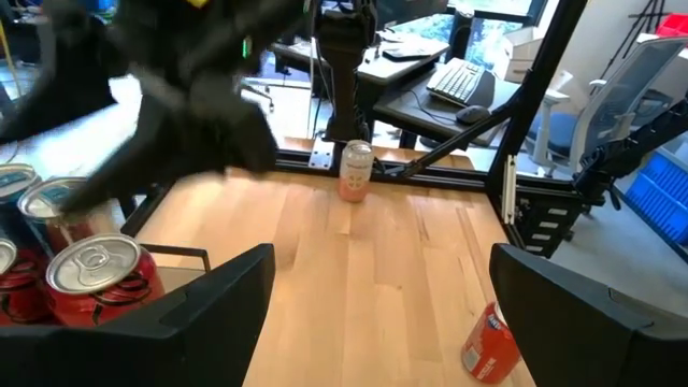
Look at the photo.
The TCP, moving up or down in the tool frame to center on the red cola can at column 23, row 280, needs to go 2.9in down.
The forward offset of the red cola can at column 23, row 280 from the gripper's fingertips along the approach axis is 3.8in.
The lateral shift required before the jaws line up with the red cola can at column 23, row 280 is 8.8in to the left.
